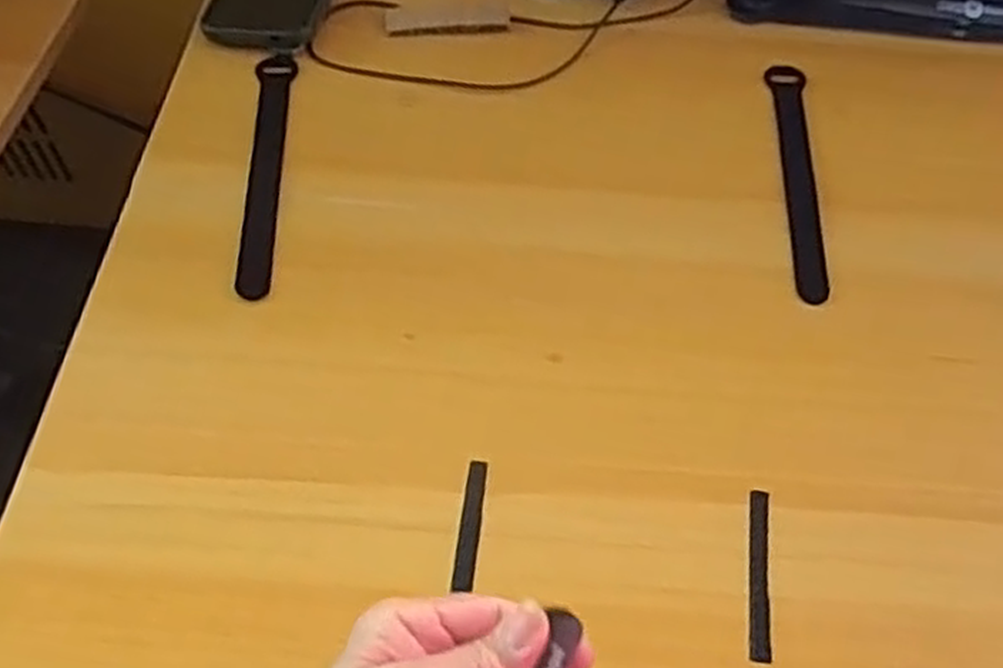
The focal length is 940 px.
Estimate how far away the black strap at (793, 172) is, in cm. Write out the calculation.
Opposite edges: (781, 66), (818, 306)
Physical size ≈ 15.0 cm
Apparent size = sqrt((818 - 781)^2 + (306 - 66)^2) = 243 px
Depth = focal length * physical size / apparent size = 940 * 15.0 / 243 = 58.0 cm
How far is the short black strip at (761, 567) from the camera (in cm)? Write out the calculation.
Opposite edges: (758, 490), (760, 664)
Physical size ≈ 8.3 cm
Apparent size = sqrt((760 - 758)^2 + (664 - 490)^2) = 174 px
Depth = focal length * physical size / apparent size = 940 * 8.3 / 174 = 44.8 cm
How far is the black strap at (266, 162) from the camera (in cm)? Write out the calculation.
Opposite edges: (277, 53), (253, 301)
Physical size ≈ 15.2 cm
Apparent size = sqrt((277 - 253)^2 + (301 - 53)^2) = 249 px
Depth = focal length * physical size / apparent size = 940 * 15.2 / 249 = 57.4 cm
